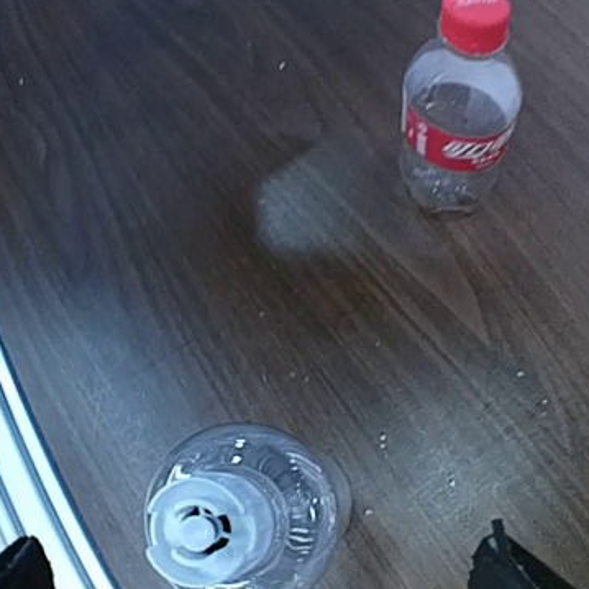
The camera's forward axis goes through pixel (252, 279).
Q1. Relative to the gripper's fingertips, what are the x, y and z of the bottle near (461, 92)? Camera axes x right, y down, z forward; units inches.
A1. (3.7, -5.5, 5.6)

